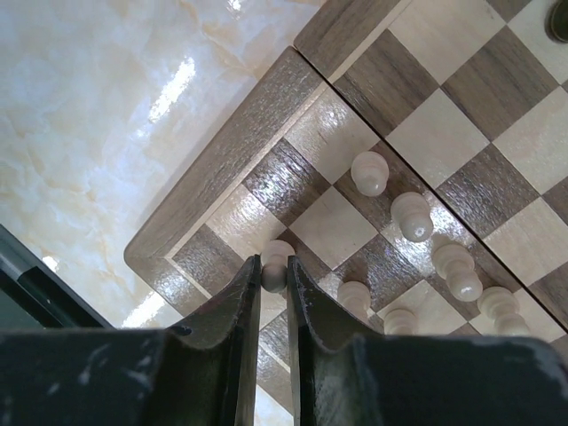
Q: The board near (222, 169): still ahead of the fingertips after they advance 22 mm in the direction they face?
A: Yep
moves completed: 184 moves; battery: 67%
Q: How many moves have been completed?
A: 184 moves have been completed.
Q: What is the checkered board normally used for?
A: It is normally used for playing board games such as chess.
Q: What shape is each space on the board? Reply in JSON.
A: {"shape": "square"}
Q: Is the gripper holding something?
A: Yes, the gripper is holding a small pale piece.
Q: The gripper needs to line up with the board near (222, 169); what side-to-side move does that take?
A: 25 mm left
